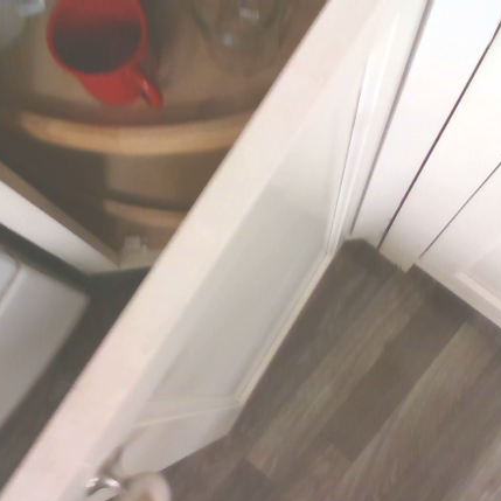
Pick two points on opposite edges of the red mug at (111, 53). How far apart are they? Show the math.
Real size ~ 8.4 cm
Edge pixels: (51, 53), (145, 53)
Apparent size = 145 - 51 = 94 px
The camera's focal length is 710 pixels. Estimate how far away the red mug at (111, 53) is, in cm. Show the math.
Distance = focal length * real size / apparent size = 710 * 8.4 / 94 = 63.4 cm
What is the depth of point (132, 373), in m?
0.277
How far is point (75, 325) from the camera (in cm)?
104.0
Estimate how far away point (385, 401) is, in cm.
105.6
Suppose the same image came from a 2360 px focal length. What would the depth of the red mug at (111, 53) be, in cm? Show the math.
Distance = focal length * real size / apparent size = 2360 * 8.4 / 94 = 210.9 cm
